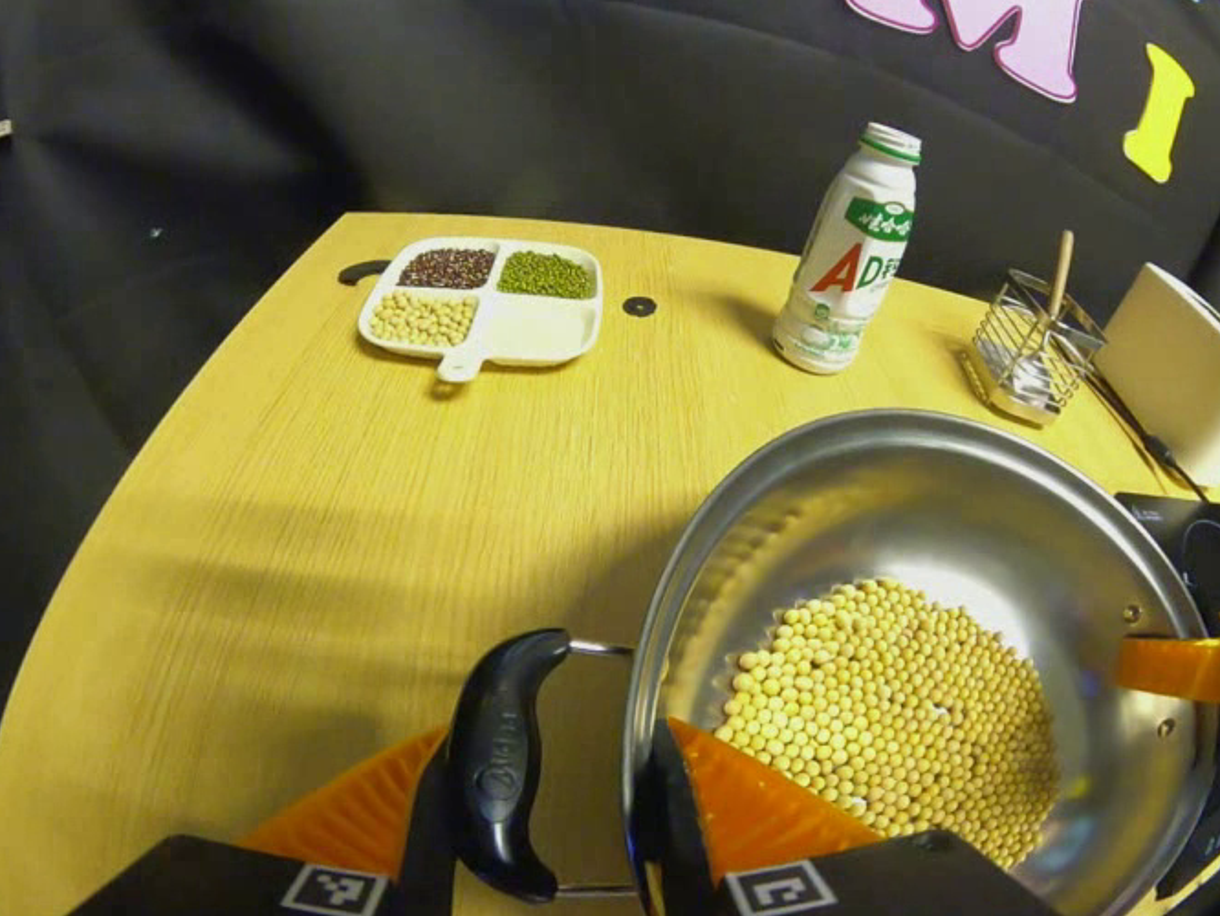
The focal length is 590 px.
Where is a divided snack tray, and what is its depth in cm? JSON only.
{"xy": [530, 328], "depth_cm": 37.0}
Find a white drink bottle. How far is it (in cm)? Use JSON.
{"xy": [856, 242], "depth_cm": 31.1}
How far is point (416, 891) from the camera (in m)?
0.069
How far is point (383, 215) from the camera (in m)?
0.544
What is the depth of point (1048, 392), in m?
0.357
